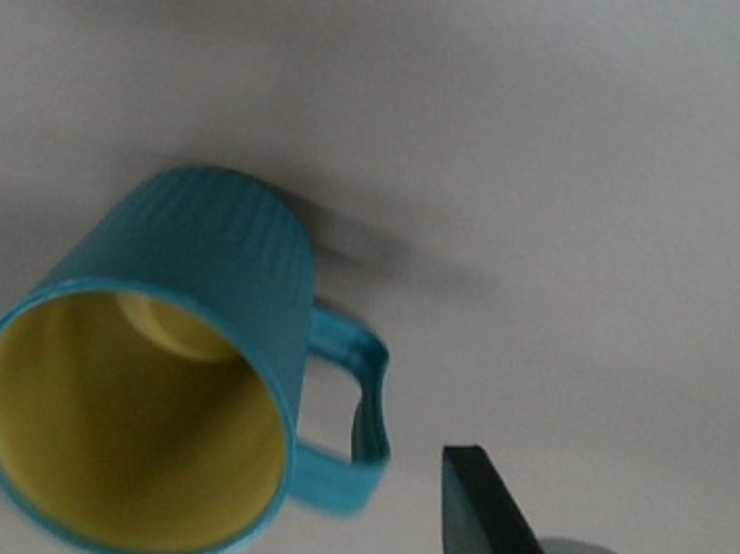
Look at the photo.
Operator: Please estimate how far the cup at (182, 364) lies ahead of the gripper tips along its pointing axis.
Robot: It's 124 mm.
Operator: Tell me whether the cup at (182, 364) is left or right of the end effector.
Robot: The answer is left.
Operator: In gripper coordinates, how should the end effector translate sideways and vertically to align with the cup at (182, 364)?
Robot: It's 15 mm to the left and 25 mm down in the gripper's frame.
